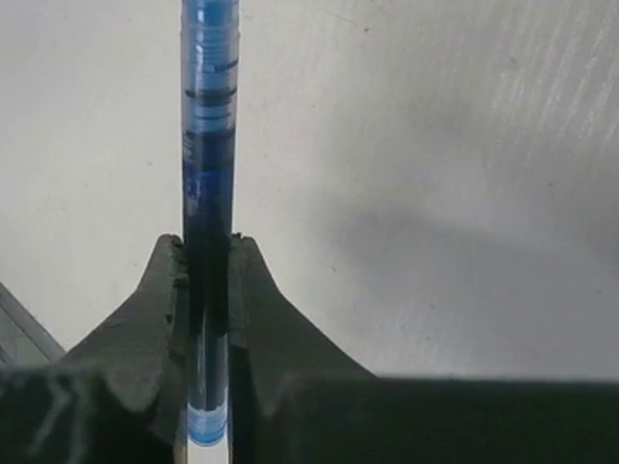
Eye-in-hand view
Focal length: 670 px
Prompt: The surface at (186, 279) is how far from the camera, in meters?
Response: 0.115 meters

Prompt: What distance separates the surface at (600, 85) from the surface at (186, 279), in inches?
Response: 3.8 inches

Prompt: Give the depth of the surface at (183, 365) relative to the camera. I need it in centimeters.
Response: 8.3 centimeters

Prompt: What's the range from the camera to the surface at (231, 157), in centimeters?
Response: 11.8 centimeters

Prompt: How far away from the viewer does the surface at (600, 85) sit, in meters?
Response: 0.146 meters

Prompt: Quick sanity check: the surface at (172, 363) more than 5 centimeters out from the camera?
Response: Yes

